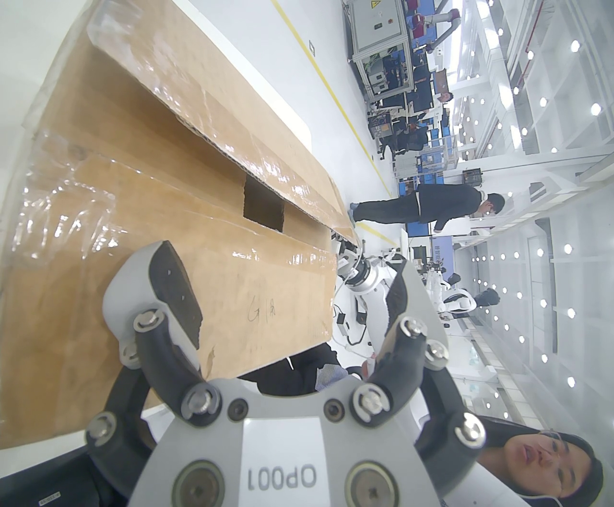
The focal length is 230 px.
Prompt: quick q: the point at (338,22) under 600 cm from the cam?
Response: yes

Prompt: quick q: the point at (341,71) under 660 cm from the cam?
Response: yes

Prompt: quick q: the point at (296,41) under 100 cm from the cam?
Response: no

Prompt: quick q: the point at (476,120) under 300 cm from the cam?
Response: no

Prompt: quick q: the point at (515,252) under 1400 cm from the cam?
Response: yes

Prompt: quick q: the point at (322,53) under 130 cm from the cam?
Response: no

